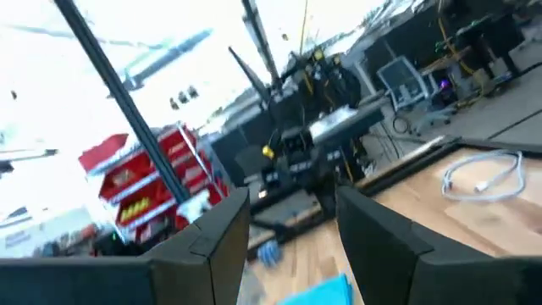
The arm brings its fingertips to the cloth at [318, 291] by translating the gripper 6.8 cm right, 32.9 cm down and 25.6 cm forward.
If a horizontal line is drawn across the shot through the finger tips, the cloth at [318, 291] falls below it.
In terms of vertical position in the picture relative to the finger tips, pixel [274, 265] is further down.
